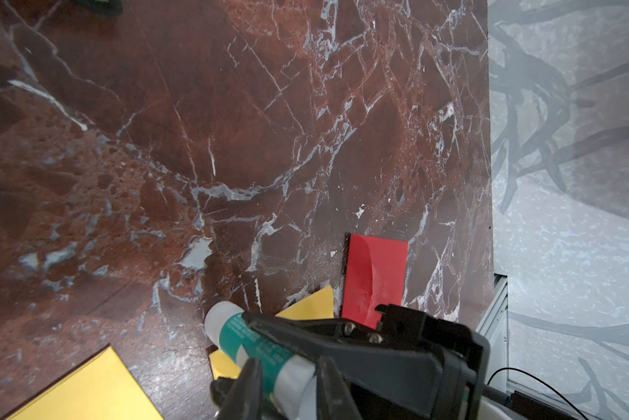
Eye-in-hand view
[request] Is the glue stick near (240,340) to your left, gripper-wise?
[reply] Yes.
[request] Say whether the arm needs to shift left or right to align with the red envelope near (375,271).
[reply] Right.
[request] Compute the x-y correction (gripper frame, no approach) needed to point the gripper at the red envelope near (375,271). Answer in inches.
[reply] Right: 3.5 inches and down: 2.7 inches.
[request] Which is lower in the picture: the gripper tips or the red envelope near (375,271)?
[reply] The gripper tips.
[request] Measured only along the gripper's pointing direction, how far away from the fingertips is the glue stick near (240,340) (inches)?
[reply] Approximately 1.0 inches.
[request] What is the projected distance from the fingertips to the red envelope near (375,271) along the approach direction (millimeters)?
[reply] Approximately 153 millimeters.
